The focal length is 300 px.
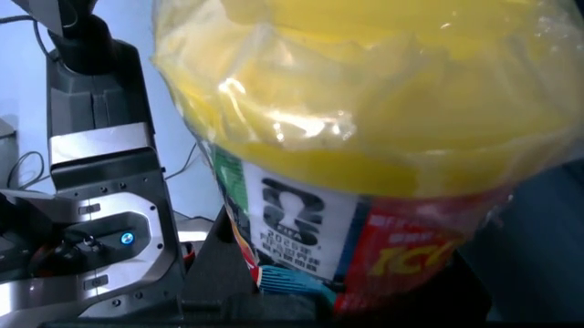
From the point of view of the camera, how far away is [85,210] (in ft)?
1.341

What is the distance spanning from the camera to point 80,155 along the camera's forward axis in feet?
1.442

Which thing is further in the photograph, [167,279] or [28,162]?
[28,162]

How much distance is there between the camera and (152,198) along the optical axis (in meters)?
0.453

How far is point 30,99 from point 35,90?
0.057 metres

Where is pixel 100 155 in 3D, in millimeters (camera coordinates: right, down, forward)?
(-285, -13, 447)

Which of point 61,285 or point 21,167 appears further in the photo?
point 21,167

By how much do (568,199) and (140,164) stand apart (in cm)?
55.6

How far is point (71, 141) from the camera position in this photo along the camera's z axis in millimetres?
447

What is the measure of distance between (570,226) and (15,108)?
2.285 meters

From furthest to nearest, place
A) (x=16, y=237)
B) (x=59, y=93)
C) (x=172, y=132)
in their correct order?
1. (x=172, y=132)
2. (x=59, y=93)
3. (x=16, y=237)

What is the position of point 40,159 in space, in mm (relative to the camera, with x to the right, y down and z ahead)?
(-1258, -20, 1493)

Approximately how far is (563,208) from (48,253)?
0.566 meters

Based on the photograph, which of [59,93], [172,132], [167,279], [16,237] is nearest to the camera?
[16,237]

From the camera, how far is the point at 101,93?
0.501 metres

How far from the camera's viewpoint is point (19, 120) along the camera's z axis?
1.608 meters

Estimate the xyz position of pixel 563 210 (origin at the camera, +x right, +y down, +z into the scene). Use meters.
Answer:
(0.288, 0.050, 0.312)

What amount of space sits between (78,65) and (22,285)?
344mm

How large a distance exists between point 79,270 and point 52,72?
13.35 inches

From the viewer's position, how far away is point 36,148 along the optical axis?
153.0 centimetres

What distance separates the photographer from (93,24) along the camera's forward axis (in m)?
0.465

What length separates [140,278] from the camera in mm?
377

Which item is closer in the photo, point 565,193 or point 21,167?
point 565,193
